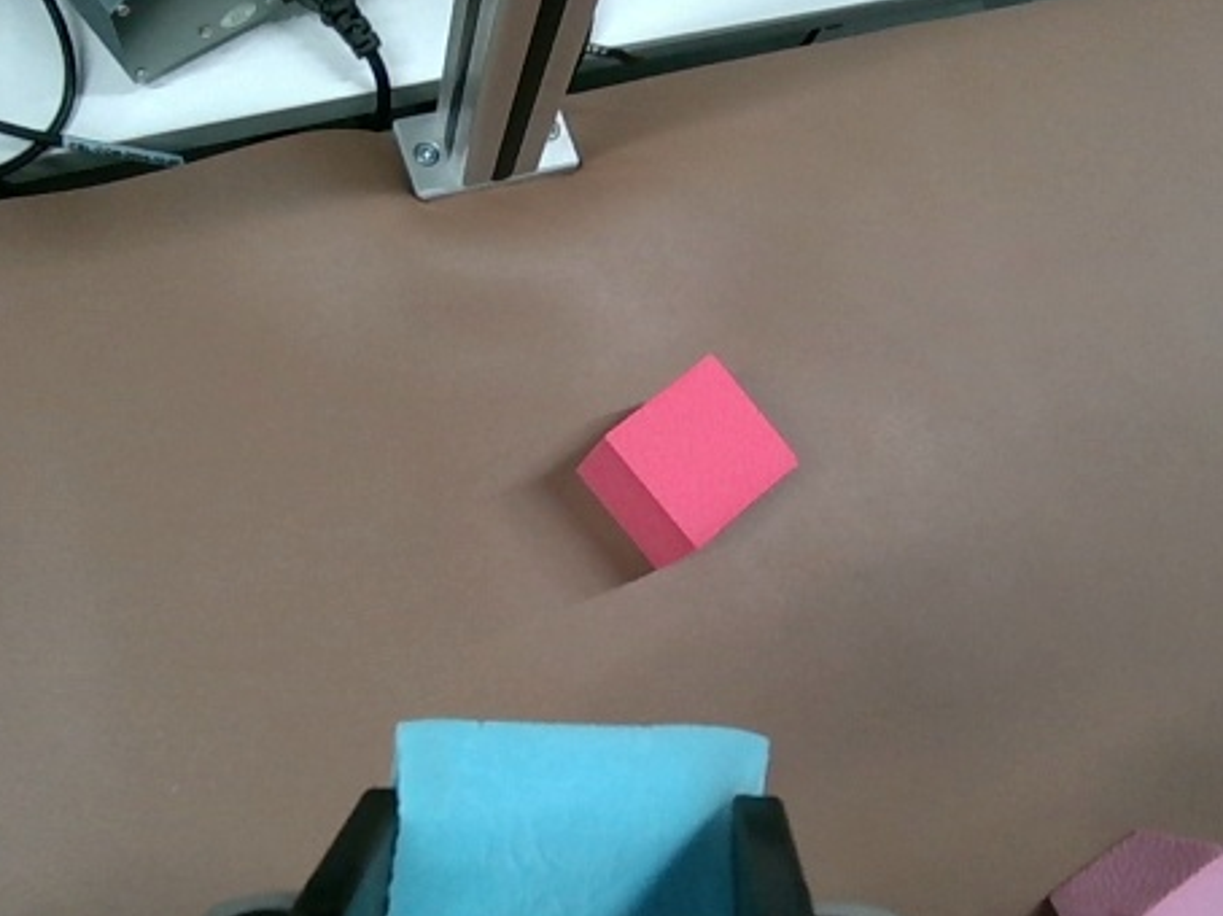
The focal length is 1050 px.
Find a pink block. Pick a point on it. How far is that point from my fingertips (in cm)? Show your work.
Where the fingertips would meet: pixel (570, 880), depth ≈ 16.4 cm
Pink block: pixel (696, 453), depth ≈ 42.8 cm
Forward = object depth - fingertip depth = 42.8 - 16.4 = 26.4 cm
Right of the fingertips ≈ 3.5 cm
Down from the fingertips ≈ -7.5 cm
Straight-line distance = sqrt(forward^2 + right^2 + down^2) = sqrt(26.4^2 + 3.5^2 + (-7.5)^2) = 27.7 cm
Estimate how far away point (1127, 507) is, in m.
0.55
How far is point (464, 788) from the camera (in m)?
0.15
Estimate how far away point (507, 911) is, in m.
0.14
